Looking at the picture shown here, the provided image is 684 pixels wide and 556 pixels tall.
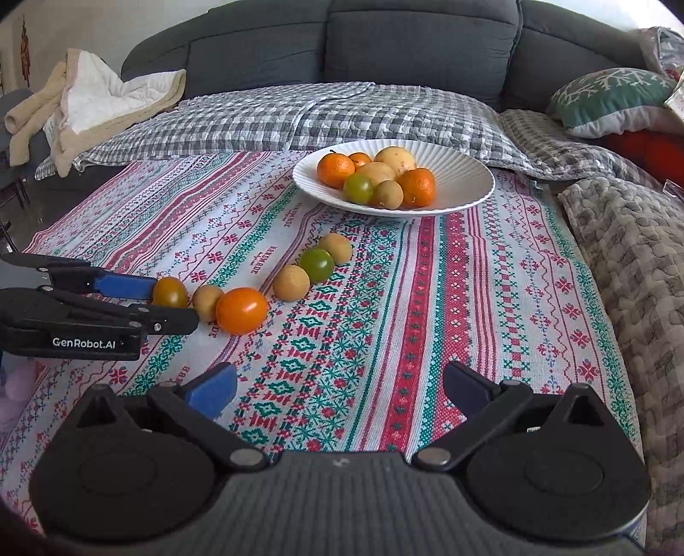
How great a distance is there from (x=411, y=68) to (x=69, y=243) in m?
0.900

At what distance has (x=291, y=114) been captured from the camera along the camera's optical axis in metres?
0.461

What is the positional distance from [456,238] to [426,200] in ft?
0.174

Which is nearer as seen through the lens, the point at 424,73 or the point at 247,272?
the point at 247,272

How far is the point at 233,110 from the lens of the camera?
52.1cm

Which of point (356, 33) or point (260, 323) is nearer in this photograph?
point (260, 323)

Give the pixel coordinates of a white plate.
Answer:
[470, 180]

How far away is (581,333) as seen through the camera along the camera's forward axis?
182 mm

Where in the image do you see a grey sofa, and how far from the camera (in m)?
(385, 47), 0.718 m

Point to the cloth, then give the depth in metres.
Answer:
(428, 321), 0.204 metres

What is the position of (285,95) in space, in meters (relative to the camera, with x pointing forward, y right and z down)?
(0.619, -0.123, -0.442)

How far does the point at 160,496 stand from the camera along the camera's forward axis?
0.132ft

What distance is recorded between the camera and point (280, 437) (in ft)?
0.485

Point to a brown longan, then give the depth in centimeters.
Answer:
[206, 302], 20.7 centimeters

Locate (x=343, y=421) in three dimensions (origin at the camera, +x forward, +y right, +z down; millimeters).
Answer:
(157, 2, 68)

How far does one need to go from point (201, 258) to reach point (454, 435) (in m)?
0.272

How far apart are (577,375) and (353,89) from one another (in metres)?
0.806

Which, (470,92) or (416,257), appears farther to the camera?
(470,92)

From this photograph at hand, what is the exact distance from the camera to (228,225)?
1.046 feet

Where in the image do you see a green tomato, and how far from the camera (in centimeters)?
(316, 264), 23.4 centimeters

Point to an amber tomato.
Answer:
(170,292)

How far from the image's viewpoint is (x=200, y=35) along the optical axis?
0.884 metres

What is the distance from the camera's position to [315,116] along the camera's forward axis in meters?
0.463
